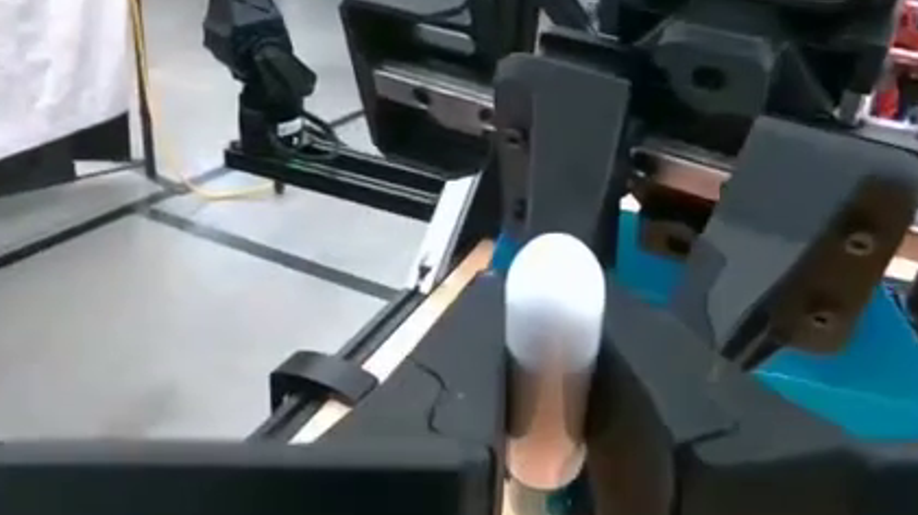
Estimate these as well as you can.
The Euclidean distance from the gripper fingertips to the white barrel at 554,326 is 2.9 cm.
